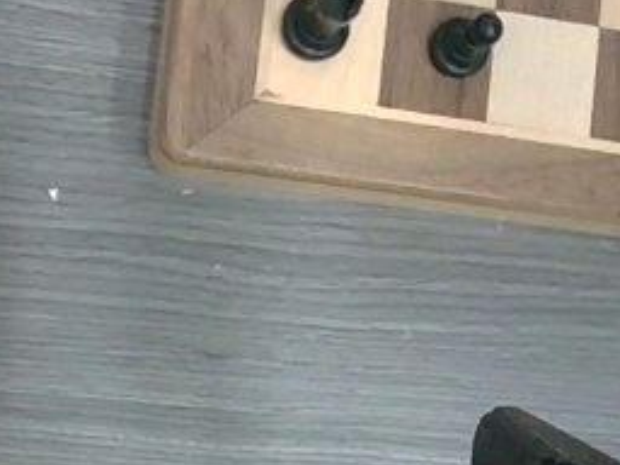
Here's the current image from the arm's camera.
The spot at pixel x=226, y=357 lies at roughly 289 millimetres from the camera.
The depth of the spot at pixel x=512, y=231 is 315 millimetres.
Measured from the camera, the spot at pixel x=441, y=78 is 286 millimetres away.
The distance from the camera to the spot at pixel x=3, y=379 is 271 millimetres.
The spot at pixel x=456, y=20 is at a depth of 282 millimetres.
